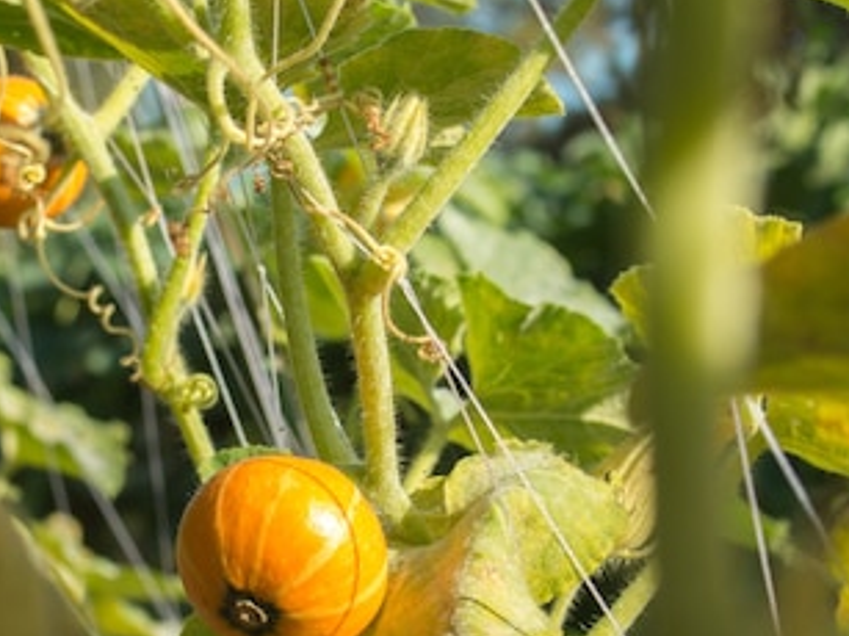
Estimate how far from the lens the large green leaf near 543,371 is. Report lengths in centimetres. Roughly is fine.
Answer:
about 128 cm
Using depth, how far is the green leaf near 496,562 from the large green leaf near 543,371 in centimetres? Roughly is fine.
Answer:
about 29 cm
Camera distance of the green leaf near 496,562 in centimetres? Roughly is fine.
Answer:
about 100 cm
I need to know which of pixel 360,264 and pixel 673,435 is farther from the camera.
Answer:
pixel 360,264
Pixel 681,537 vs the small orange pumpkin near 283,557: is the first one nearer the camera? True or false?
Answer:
true
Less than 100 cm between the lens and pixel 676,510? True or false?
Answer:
true
